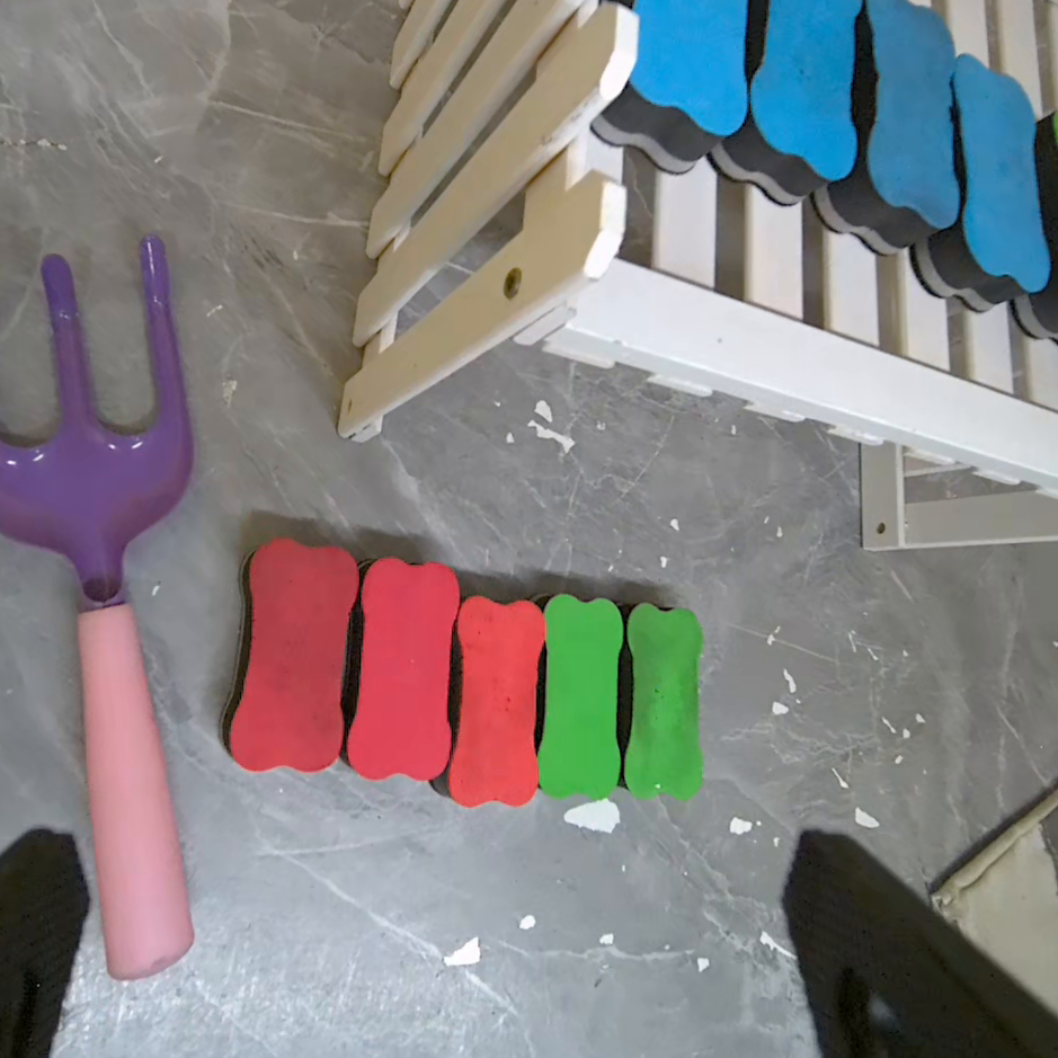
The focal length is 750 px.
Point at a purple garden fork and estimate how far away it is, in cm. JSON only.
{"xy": [69, 494], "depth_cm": 24.8}
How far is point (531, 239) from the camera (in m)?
0.168
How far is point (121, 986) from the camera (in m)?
0.238
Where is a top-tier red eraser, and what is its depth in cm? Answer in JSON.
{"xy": [301, 584], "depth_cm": 26.3}
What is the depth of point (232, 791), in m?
0.260
